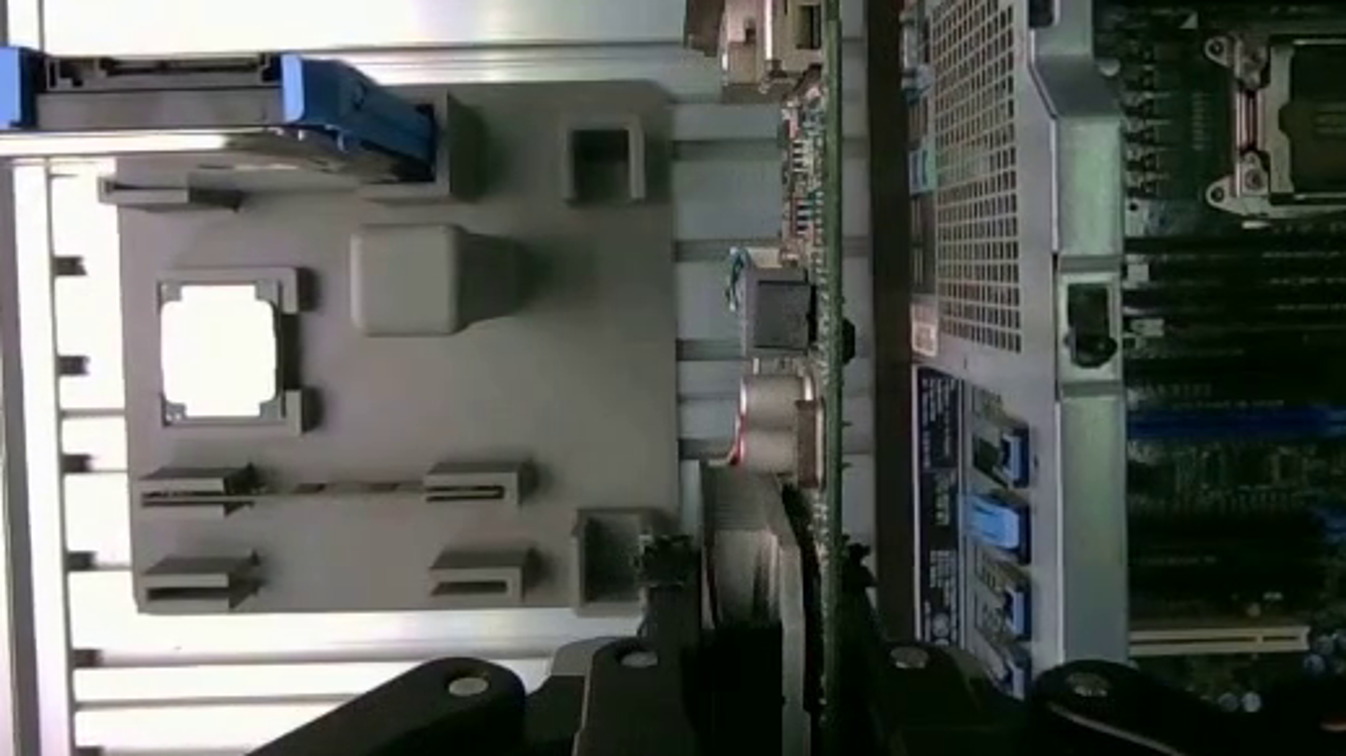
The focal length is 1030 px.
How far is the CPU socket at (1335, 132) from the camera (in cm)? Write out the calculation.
True span ≈ 7.3 cm
Edges: (1332, 20), (1338, 213)
Apparent span = √((1338 - 1332)² + (213 - 20)²) = 193 px
Distance from the camera = focal length · true span / apparent span = 1030 · 7.3 / 193 = 39.0 cm
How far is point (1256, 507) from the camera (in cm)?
39.4
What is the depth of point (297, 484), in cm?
39.9
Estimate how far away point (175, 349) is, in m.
0.385
